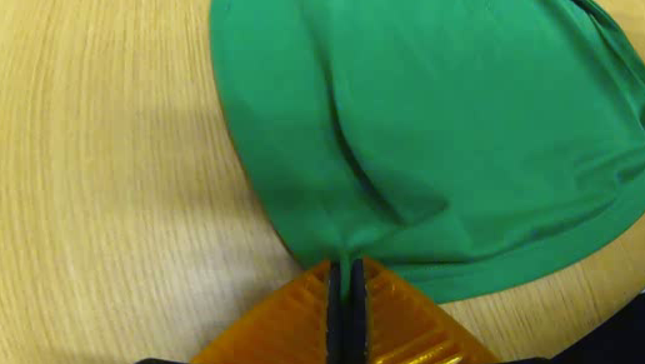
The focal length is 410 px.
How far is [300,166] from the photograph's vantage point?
0.544 feet

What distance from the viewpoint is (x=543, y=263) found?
167mm

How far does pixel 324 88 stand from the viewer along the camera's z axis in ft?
0.595

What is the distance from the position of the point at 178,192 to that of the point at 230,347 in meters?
0.080

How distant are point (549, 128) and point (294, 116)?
0.459ft

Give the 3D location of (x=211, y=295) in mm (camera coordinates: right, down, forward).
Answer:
(-42, 50, 144)

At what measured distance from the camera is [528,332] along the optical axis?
0.506 feet

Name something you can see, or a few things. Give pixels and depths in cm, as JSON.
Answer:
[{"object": "wooden table", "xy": [30, 124], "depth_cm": 15.1}, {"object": "polo shirt", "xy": [415, 75], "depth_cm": 19.3}]

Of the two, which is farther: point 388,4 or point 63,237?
point 388,4

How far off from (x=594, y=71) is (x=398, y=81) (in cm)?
15.4

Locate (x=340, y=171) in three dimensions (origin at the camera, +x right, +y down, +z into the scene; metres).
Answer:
(0.008, -0.005, 0.168)

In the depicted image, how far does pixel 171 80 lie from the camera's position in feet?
0.567

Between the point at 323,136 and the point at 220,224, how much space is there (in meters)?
0.061

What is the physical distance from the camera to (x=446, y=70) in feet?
0.649

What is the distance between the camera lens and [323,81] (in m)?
0.182

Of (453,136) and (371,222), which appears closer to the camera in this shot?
(371,222)

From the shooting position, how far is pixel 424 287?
157 mm

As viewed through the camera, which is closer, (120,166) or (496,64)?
(120,166)
